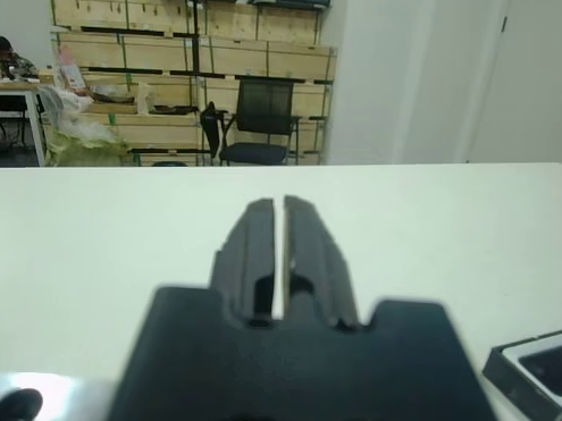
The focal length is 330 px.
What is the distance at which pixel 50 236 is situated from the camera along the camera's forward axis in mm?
351

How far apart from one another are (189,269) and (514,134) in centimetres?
314.1

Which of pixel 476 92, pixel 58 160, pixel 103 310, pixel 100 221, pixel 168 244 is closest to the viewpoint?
pixel 103 310

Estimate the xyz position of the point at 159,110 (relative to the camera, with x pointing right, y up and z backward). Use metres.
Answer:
(-0.970, 0.796, -2.722)

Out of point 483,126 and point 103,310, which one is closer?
point 103,310

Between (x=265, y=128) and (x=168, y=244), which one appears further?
(x=265, y=128)

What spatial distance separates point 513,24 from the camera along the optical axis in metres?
2.71

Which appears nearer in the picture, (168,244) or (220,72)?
(168,244)

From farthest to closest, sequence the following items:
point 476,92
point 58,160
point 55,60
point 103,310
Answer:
point 476,92 → point 55,60 → point 58,160 → point 103,310

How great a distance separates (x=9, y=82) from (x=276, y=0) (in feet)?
7.65

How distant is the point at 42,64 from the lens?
11.063ft

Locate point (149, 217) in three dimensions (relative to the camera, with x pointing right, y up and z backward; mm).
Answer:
(-162, -9, -410)

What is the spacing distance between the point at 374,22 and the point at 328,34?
39.3 cm

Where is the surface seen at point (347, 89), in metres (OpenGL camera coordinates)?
(0.545, 0.987, -2.803)

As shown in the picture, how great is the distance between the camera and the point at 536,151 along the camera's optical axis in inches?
98.92

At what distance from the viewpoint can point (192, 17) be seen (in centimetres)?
279.7

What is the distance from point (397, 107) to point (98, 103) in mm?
2402

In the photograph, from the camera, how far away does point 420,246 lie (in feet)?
1.23

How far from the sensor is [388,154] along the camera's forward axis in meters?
3.04

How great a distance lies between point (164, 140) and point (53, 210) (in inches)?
91.28

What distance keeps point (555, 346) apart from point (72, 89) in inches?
124.17

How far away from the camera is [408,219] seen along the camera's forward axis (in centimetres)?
44.9

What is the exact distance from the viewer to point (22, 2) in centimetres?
319.0
